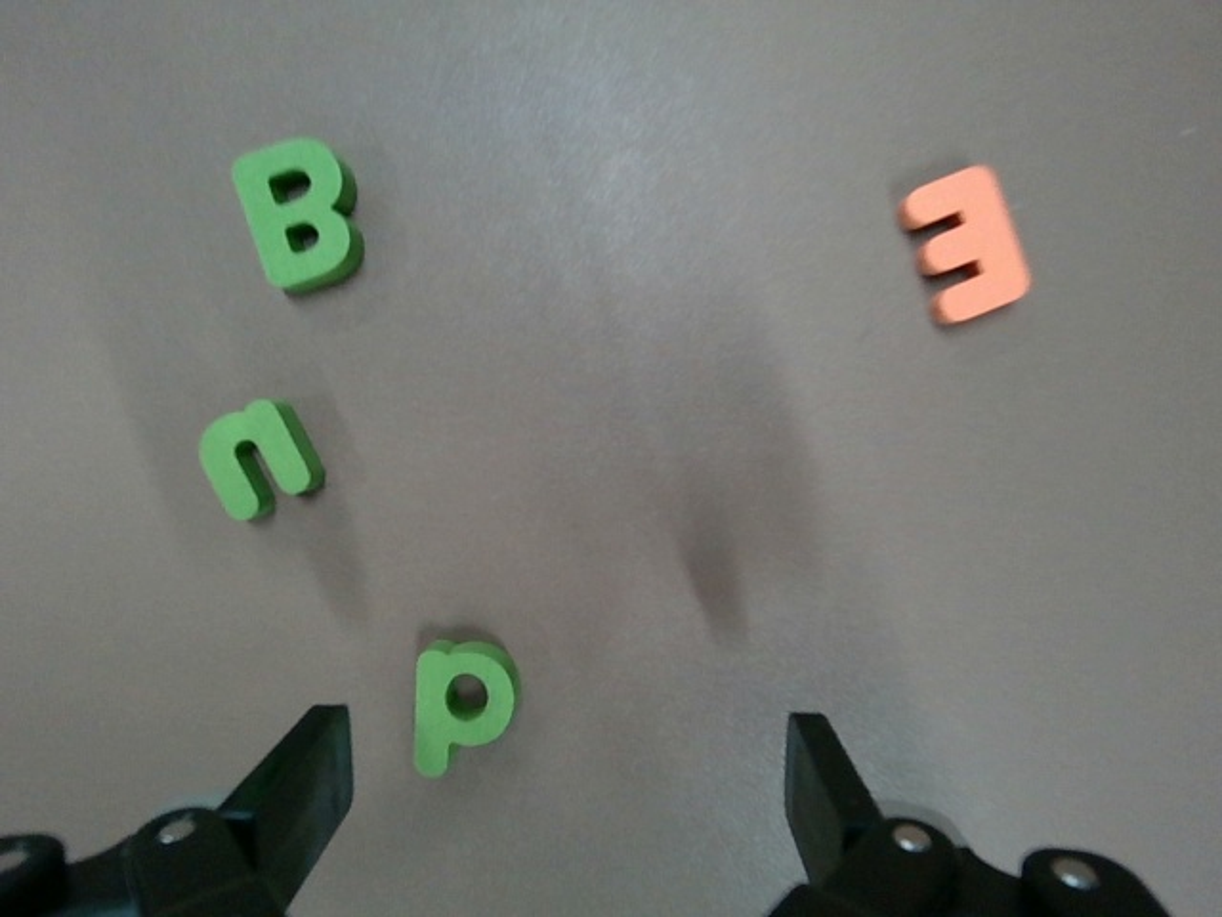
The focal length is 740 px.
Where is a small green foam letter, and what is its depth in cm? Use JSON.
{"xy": [270, 428], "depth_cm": 17.5}
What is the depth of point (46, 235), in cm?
17.9
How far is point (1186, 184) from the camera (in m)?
0.170
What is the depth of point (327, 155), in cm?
16.8
